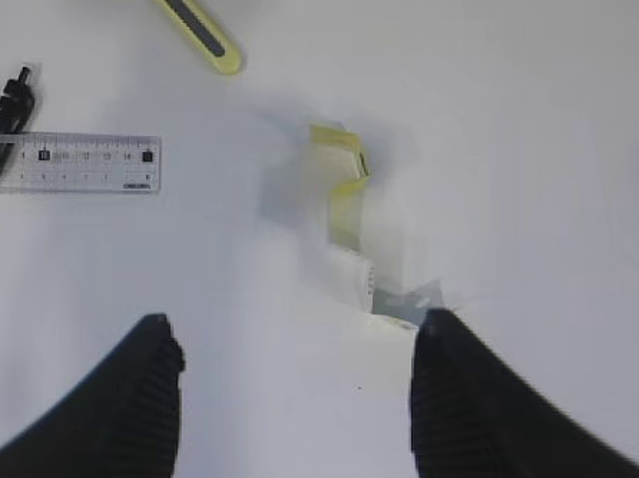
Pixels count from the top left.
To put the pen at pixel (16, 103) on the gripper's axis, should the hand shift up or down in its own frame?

down

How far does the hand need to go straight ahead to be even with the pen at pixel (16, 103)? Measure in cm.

24.4

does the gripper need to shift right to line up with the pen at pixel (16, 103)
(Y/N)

N.

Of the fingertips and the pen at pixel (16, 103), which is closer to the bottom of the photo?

The fingertips.

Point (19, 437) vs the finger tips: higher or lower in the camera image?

Lower.

